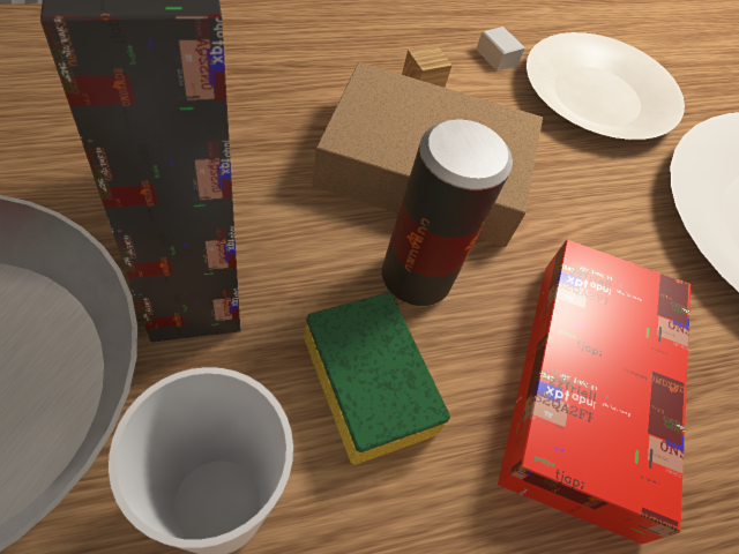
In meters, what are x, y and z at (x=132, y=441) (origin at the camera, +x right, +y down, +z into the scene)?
(-0.106, 0.073, 0.259)

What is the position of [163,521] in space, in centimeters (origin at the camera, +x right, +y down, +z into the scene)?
(-10.2, 12.1, 28.8)

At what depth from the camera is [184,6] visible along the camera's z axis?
202 millimetres

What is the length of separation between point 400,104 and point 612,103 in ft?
0.781

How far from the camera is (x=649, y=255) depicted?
19.29 inches

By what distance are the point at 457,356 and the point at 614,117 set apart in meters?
0.315

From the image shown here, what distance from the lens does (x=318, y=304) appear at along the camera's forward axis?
41.7 centimetres

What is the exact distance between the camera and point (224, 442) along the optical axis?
325 mm

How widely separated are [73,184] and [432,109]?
0.287 meters

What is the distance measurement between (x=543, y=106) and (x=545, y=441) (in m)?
0.351

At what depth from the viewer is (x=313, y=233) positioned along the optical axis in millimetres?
450

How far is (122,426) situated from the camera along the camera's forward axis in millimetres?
249

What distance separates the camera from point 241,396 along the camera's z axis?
28.0 centimetres

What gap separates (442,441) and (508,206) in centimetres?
17.5

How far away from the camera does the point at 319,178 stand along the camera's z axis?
0.466 meters

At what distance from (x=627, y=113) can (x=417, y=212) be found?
338 millimetres

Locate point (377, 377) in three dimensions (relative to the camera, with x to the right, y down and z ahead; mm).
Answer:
(4, 61, 359)

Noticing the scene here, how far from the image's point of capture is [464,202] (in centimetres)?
33.0
